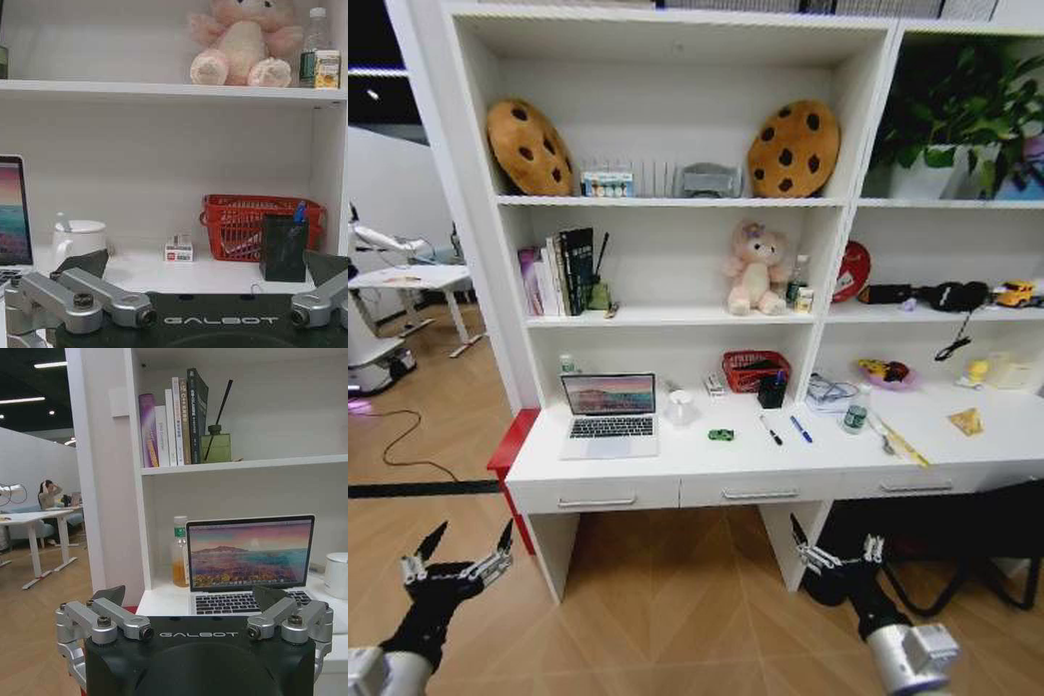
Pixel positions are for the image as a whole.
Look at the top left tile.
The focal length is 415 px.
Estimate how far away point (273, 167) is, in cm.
98.9
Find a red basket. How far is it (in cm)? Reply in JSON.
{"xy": [251, 222], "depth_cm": 82.0}
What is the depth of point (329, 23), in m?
0.855
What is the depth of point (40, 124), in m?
1.007
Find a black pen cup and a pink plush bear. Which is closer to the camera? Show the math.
Black pen cup: at (283, 246), depth ≈ 72.5 cm
Pink plush bear: at (242, 35), depth ≈ 85.1 cm
Depths: 72.5 < 85.1
Answer: black pen cup
